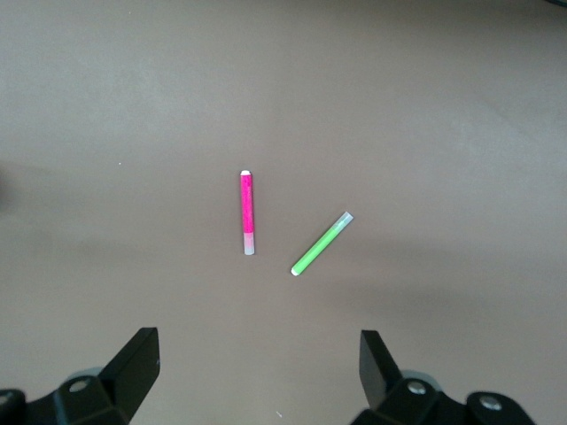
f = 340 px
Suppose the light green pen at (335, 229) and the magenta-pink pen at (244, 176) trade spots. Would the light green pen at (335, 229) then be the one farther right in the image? no
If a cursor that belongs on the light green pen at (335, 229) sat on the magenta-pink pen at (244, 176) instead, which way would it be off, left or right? left
